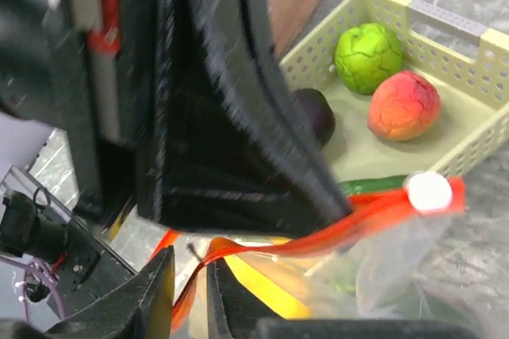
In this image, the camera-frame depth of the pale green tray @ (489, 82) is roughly 34.5 centimeters.
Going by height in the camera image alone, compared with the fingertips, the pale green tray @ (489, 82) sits higher.
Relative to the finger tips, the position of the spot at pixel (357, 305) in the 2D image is lower.
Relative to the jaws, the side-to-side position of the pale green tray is 26.5 centimeters right.
